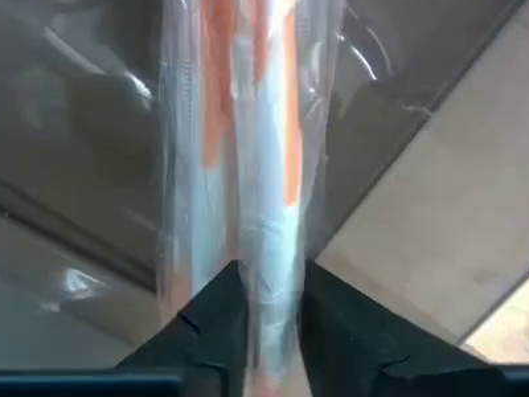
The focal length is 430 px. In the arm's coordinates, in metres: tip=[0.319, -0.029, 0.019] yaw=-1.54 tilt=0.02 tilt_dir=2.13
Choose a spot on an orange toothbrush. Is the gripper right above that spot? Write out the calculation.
Orange toothbrush: at (267, 225)
Going straight down, the gripper lands at: (280, 280)
Offset right in the image ~ -0.004 m
Offset up in the image ~ 0.020 m
Image right, in the arm's axes = (cos(yaw), sin(yaw)) = (cos(-1.54), sin(-1.54)) = (0.031, -1.000)
Image up, in the arm's axes = (-sin(yaw), cos(yaw)) = (1.000, 0.031)
Move = offset right * image right + offset up * image up = -0.004 * (0.031, -1.000) + 0.020 * (1.000, 0.031) = (0.020, 0.005) m
New position = tip + move = (0.319, -0.029) + (0.020, 0.005) = (0.339, -0.024) m
Length of the move = sqrt(0.020**2 + 0.005**2) = 0.021 m
Lined up (within 0.02 m)? 0.021 >= 0.02, so no
